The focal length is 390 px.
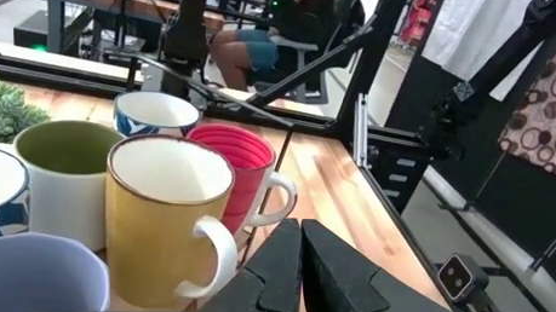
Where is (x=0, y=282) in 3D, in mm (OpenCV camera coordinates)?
(-163, 75, 222)

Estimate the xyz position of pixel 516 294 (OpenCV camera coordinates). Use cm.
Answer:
(124.7, 72.6, 204.2)

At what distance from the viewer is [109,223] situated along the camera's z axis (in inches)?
11.41

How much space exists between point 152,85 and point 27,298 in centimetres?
56.5

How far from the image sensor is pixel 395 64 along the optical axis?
3577 mm

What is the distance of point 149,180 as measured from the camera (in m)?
0.296

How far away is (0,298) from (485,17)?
2760 millimetres

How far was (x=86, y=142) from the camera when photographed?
0.358 m

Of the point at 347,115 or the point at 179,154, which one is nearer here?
the point at 179,154

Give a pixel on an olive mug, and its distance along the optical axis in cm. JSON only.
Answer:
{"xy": [66, 178], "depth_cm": 28.6}

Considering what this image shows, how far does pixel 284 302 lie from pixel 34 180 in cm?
28.8

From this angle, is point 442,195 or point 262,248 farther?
point 442,195

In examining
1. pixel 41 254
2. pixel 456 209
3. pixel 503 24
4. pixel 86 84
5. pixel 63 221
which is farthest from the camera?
pixel 456 209

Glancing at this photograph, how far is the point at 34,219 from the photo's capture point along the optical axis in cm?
29.5

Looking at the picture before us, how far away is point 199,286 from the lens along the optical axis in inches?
12.06

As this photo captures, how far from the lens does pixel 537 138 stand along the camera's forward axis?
2116mm

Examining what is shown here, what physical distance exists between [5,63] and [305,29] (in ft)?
4.456

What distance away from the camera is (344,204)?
2.080ft
